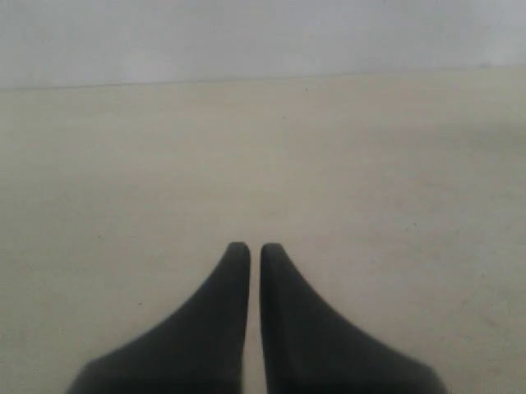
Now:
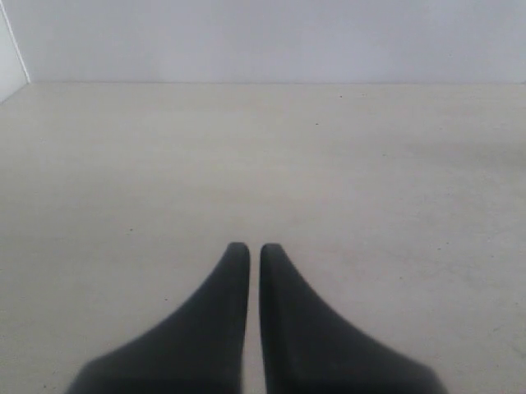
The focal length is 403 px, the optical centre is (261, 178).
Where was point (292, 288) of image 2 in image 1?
on the gripper
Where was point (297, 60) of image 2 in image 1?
[264, 55]
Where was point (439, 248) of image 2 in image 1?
[415, 228]
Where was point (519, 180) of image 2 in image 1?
[485, 158]
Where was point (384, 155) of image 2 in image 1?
[356, 143]
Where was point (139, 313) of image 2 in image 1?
[125, 319]
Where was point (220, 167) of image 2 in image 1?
[196, 166]
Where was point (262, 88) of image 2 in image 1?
[232, 85]
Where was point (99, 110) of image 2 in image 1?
[67, 118]
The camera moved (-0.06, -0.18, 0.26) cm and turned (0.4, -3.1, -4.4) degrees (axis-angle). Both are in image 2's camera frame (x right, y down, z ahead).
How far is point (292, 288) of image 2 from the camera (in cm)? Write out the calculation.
Match in image 1: it moves with the camera, so can't triangulate
Depth ≈ 8.8 cm
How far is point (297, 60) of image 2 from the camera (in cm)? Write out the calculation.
Match in image 1: (264, 55)
Lens distortion: small
With the camera's turn undone = (264, 55) rotated by (-0.4, 3.1, 4.4) degrees = (295, 59)
Parallax in x = 295 − 297 = -2 px, too small to triangulate
Depth ≈ 62.9 cm
